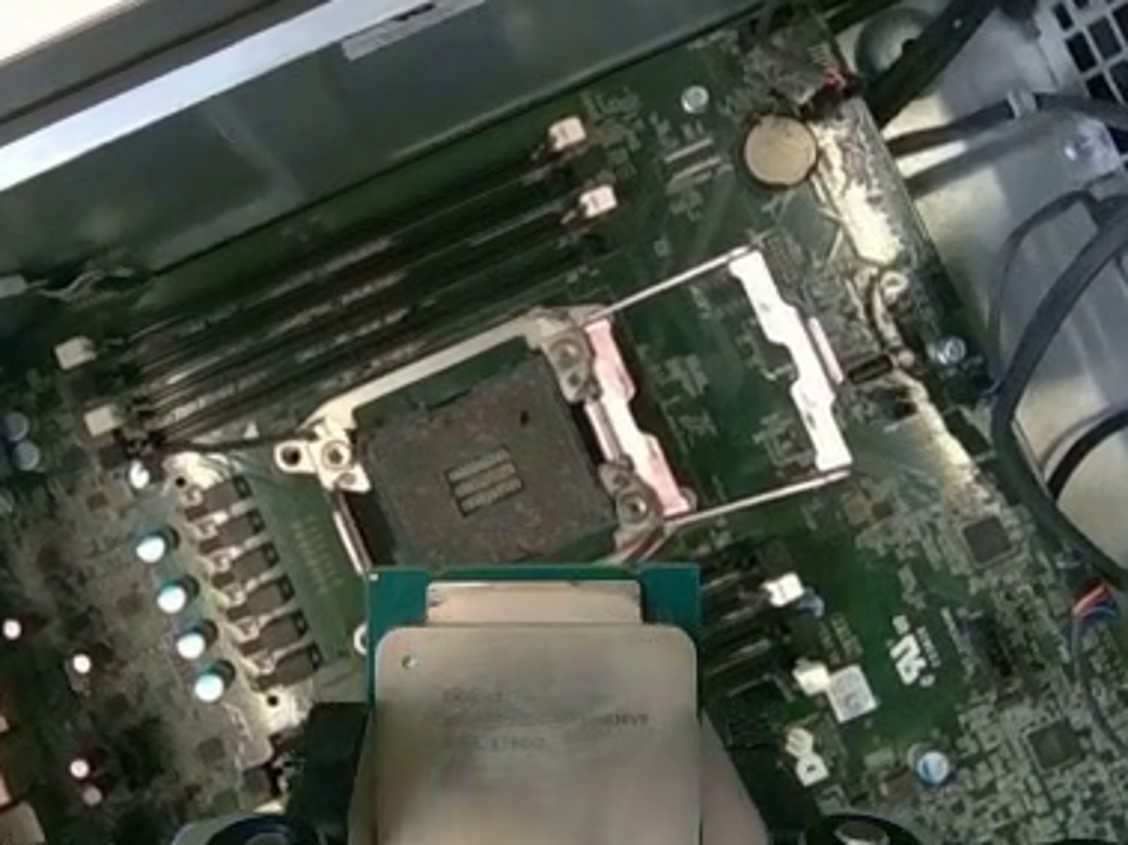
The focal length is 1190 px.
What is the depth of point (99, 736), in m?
0.327
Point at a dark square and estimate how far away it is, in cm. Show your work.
Position in the image: (483, 477)
Edges: (386, 519), (582, 439)
Span in pixels = √((582 - 386)² + (519 - 439)²) = 212 px
Physical span ≈ 5.8 cm
Distance from the camera = focal length × physical span / span in pixels = 1190 × 5.8 / 212 = 32.6 cm
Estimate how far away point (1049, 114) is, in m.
0.349
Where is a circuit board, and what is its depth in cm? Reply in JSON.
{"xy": [885, 611], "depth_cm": 32.6}
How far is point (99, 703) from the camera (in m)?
0.328
